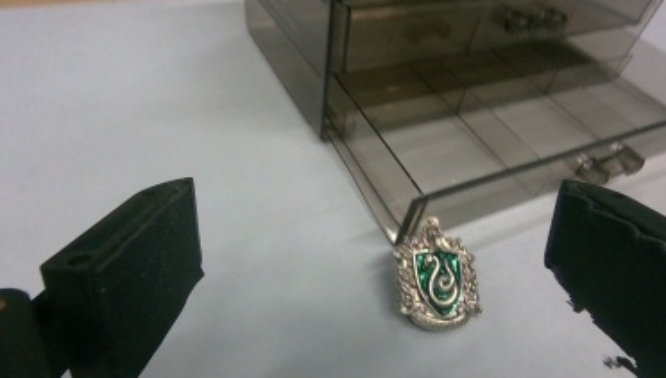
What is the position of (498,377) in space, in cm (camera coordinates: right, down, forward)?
(5.5, 6.2, 12.7)

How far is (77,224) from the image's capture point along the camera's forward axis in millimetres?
154

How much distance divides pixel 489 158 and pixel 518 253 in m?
0.06

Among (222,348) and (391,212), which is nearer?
(222,348)

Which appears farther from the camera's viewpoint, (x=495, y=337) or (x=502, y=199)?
(x=502, y=199)

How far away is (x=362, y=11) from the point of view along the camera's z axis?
15.6cm

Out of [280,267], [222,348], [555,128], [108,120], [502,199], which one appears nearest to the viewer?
[222,348]

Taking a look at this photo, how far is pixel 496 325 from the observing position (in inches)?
5.51

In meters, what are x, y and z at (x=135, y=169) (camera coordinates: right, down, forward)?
(-0.090, -0.009, 0.176)

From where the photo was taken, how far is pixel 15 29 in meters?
0.25

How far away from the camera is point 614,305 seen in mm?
71

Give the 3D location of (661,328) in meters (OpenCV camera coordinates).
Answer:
(0.053, 0.022, 0.062)

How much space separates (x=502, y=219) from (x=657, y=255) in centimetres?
11.5

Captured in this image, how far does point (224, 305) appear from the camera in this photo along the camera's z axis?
137mm

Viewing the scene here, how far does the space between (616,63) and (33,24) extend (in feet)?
1.29

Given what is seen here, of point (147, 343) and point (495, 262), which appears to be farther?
point (495, 262)

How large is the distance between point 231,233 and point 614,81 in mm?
279

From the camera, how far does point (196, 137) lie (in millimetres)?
194

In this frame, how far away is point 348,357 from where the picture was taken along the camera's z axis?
0.13m

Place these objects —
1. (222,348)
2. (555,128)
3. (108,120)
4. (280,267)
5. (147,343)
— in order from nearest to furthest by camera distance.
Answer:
1. (147,343)
2. (222,348)
3. (280,267)
4. (108,120)
5. (555,128)

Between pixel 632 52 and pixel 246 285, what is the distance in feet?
0.94

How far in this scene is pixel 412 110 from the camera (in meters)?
0.22

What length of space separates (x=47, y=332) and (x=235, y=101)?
177 mm
